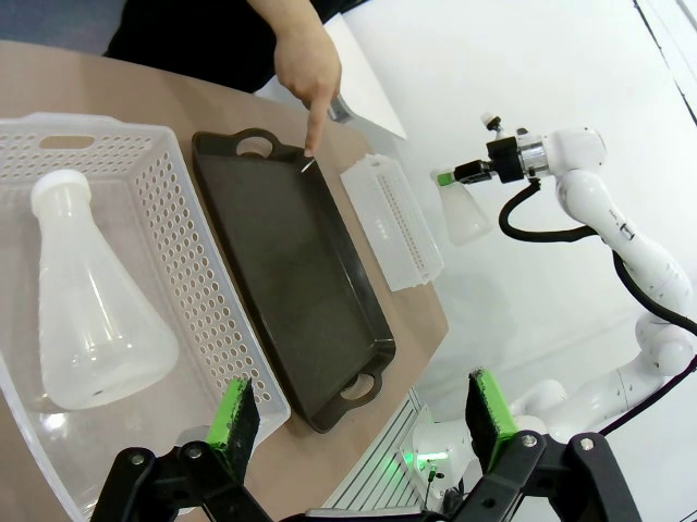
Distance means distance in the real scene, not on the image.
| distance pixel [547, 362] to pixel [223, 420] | 188.8 centimetres |
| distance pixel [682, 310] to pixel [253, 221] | 79.4 centimetres |
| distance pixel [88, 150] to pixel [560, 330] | 183.4 centimetres |
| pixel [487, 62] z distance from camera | 134.6 centimetres |
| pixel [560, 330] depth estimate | 161.3 centimetres |
